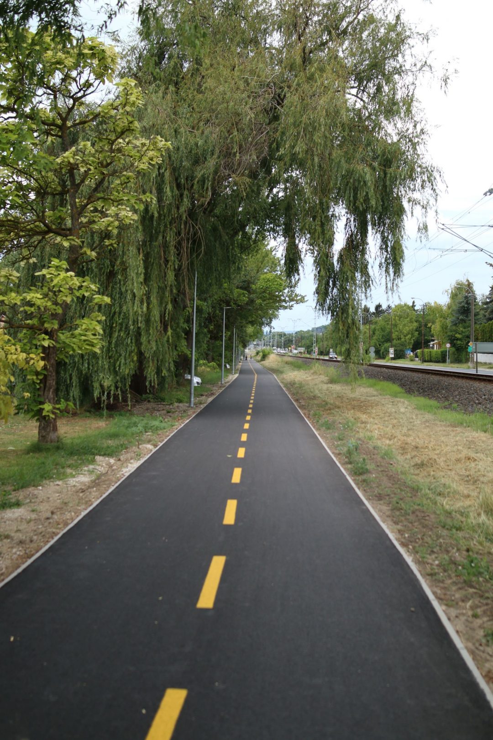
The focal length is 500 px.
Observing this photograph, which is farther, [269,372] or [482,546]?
[269,372]

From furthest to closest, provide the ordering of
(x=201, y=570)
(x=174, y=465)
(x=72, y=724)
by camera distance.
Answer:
1. (x=174, y=465)
2. (x=201, y=570)
3. (x=72, y=724)

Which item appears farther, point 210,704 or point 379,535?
point 379,535

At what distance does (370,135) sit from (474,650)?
46.0ft

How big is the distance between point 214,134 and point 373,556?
40.4 ft

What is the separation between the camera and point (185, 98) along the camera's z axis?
567 inches

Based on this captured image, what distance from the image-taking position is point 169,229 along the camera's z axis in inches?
587

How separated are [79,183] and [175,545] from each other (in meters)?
7.64

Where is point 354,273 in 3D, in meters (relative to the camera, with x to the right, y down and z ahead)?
(3.29, -2.93, 15.34)

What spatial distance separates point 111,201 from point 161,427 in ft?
20.8

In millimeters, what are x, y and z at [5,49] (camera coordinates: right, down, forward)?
(-2713, -3601, 5660)

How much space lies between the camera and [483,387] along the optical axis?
2247cm

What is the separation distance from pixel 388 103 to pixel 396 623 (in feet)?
47.9

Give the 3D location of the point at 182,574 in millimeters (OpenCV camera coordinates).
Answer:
(-582, 1870, 4598)

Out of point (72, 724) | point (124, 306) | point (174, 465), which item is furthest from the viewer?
point (124, 306)

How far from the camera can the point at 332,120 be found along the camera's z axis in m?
13.8

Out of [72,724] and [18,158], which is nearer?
[72,724]

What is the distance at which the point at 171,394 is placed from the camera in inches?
836

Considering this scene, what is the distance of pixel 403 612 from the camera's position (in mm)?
3955

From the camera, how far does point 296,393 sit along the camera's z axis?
27.3m

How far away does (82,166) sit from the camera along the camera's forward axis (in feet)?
31.3

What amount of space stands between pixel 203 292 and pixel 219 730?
17112mm

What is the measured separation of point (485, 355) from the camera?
2340 inches
